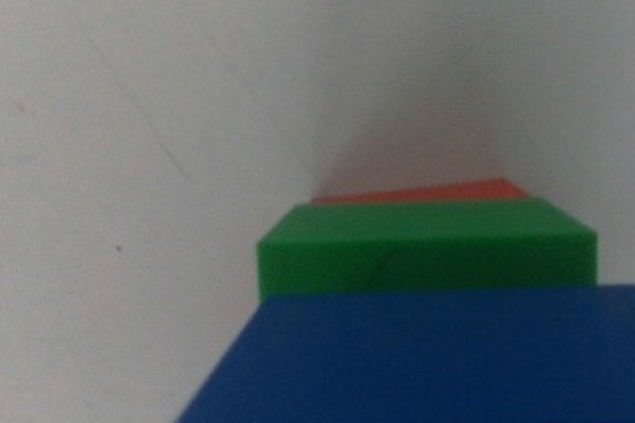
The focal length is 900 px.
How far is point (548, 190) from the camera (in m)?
0.228
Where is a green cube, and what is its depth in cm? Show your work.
Position in the image: (468, 244)
Edge pixels: (258, 251), (595, 239)
Span in pixels = √((595 - 258)² + (251 - 239)²) = 337 px
Physical span ≈ 6.2 cm
Depth = focal length × physical span / span in pixels = 900 × 6.2 / 337 = 16.6 cm
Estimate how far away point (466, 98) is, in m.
0.225
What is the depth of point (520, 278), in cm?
16.7
